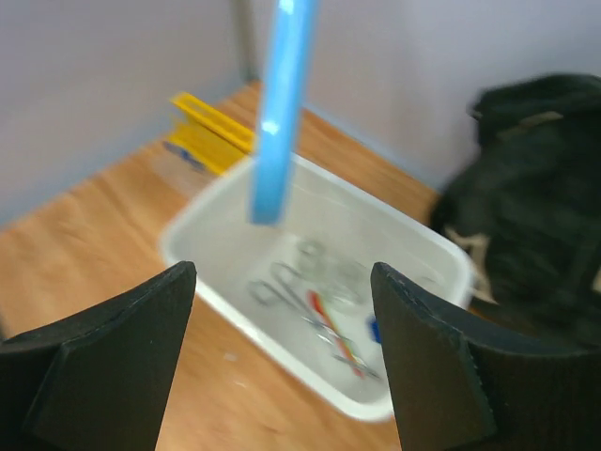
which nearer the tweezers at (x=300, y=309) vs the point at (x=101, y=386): The point at (x=101, y=386).
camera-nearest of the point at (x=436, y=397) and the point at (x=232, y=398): The point at (x=436, y=397).
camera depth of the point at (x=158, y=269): 0.615 meters.
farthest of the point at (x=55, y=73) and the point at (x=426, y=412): The point at (x=55, y=73).
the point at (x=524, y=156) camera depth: 0.421 meters.
